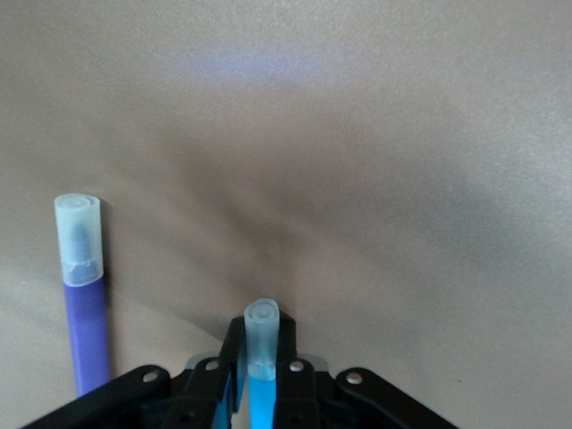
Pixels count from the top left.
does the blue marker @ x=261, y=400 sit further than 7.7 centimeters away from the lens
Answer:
yes
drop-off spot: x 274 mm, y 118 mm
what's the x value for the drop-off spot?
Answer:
274 mm
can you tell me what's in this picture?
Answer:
a black gripper is around a light blue marker with a clear cap, with a purple marker to its left on a plain greyish-beige surface.
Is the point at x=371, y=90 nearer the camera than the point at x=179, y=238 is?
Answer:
yes
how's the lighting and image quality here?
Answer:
it's a bit dim and soft, with blurry shadows across the surface.
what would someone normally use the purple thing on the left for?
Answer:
it's a marker, normally used for writing, drawing or highlighting.
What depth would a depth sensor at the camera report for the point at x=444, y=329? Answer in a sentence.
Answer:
The camera sees the point at x=444, y=329 at a depth of 15.1 centimeters.
